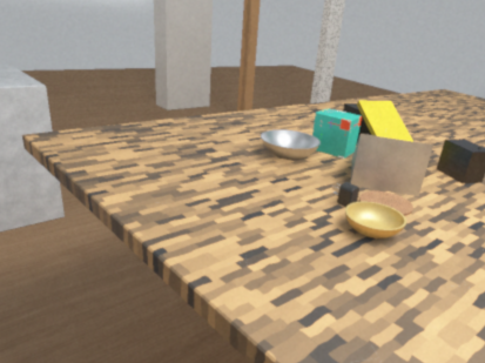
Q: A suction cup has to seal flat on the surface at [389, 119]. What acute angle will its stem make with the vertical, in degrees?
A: 32 deg
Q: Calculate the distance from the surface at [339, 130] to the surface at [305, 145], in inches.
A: 3.0 inches
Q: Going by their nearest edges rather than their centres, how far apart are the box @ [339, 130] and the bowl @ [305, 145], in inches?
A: 0.4 inches
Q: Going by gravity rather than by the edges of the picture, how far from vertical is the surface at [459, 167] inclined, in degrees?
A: 0 deg
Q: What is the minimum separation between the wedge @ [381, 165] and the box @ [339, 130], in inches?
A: 0.4 inches
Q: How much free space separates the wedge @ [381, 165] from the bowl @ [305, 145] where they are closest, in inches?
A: 2.7 inches
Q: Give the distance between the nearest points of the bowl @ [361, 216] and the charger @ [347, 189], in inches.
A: 0.9 inches
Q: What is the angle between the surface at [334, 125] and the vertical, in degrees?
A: 0 deg
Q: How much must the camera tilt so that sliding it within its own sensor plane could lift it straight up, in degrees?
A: 23 deg
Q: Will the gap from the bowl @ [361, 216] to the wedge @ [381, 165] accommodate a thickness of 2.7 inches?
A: yep
